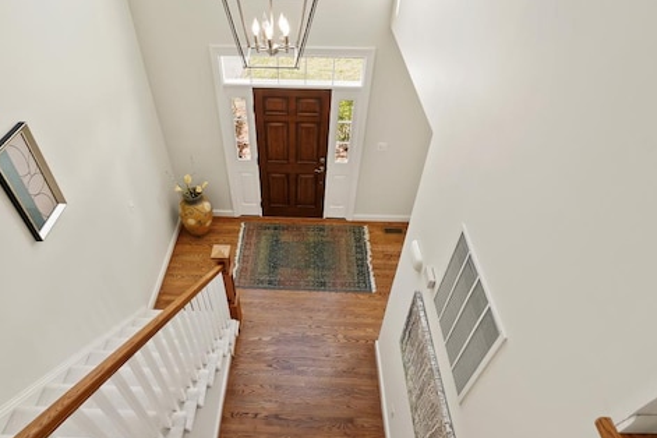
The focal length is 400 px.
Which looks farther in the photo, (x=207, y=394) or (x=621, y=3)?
(x=207, y=394)

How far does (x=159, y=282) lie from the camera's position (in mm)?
4095

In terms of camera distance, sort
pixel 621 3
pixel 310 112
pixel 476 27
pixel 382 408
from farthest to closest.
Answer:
pixel 310 112
pixel 382 408
pixel 476 27
pixel 621 3

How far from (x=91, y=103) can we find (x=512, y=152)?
2690 millimetres

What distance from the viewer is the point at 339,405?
10.6ft

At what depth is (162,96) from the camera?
3.89 m

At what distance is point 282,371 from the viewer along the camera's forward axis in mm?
3403

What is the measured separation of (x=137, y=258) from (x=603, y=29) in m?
3.57

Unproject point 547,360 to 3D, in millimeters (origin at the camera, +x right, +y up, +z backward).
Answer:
(609, -400, -1194)

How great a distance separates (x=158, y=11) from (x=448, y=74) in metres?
2.58

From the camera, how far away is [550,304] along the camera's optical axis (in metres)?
1.19

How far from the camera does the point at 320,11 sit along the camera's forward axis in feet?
11.3

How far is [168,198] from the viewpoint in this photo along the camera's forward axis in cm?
443

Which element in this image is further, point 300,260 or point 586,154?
point 300,260

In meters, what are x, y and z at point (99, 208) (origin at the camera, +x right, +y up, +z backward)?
(-1.69, 0.08, -2.82)

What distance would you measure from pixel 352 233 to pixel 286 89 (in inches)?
74.0

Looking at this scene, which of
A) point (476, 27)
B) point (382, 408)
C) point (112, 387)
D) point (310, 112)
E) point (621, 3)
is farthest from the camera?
point (310, 112)

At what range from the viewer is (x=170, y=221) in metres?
4.53

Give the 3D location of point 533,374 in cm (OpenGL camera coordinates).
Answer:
(60, -46, -126)

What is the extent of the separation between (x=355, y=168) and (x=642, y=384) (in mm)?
3803

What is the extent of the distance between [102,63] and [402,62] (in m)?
2.51

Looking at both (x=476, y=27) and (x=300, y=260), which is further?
(x=300, y=260)

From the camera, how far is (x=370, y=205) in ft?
16.3
